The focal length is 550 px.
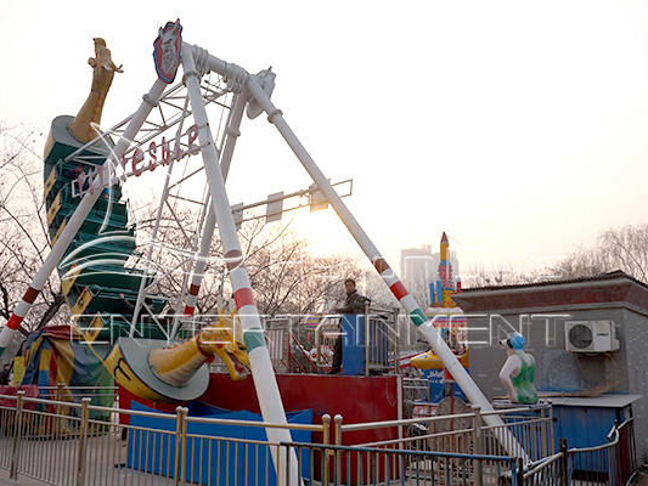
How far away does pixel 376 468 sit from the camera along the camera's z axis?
15.8 feet

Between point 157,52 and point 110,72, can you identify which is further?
point 110,72

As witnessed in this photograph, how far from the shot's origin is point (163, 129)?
41.8ft

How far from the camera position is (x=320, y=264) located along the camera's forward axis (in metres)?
33.0

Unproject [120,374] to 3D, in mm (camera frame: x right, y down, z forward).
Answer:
(-3827, 2486, 10320)

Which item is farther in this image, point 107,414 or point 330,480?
point 107,414

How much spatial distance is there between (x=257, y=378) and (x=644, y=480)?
800 cm

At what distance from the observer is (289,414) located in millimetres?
9490

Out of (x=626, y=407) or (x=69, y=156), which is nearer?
(x=626, y=407)

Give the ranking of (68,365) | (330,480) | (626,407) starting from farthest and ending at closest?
(68,365) → (626,407) → (330,480)

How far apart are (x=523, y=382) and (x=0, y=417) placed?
942 centimetres

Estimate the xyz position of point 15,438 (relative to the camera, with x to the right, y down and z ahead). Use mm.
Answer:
(-5181, 3274, 9153)

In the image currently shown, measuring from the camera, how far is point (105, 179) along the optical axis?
13230mm

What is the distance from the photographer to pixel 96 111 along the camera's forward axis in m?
16.5

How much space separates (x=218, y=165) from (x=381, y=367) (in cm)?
459

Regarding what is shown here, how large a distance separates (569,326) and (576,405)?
6.01ft

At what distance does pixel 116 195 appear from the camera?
16990 mm

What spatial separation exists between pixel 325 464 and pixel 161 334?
368 inches

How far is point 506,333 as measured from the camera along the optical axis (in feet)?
41.9

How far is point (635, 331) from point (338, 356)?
22.6 feet

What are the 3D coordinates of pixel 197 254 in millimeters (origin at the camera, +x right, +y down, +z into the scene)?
(-2911, 266, 12635)

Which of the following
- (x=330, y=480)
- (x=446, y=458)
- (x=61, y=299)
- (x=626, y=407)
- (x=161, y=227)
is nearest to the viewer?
(x=446, y=458)

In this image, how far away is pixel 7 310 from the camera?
71.0 feet
